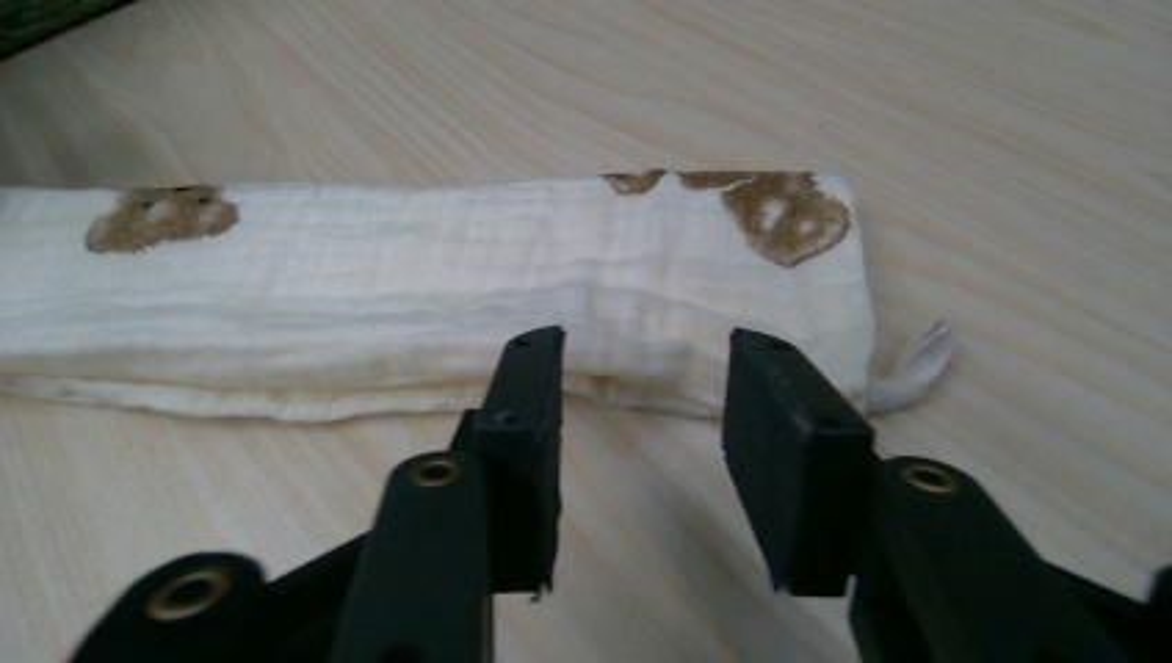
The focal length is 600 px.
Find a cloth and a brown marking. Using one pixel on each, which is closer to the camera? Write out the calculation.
Cloth: pixel (299, 302), depth: about 15.7 cm
Brown marking: pixel (164, 222), depth: about 17.8 cm
Compare the depths: 15.7 < 17.8
Answer: cloth
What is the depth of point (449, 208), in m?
0.170
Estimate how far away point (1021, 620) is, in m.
0.049
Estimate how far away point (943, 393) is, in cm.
13.8
